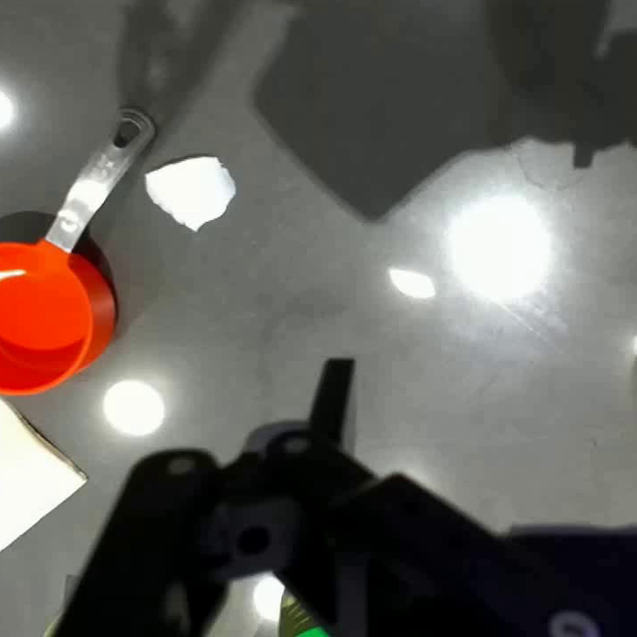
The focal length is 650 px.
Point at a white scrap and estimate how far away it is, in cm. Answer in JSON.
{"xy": [192, 190], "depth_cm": 32.9}
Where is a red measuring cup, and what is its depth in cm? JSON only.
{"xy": [24, 318], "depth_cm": 36.0}
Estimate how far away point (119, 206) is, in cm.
33.6
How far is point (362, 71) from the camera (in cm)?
30.3
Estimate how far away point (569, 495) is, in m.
0.370
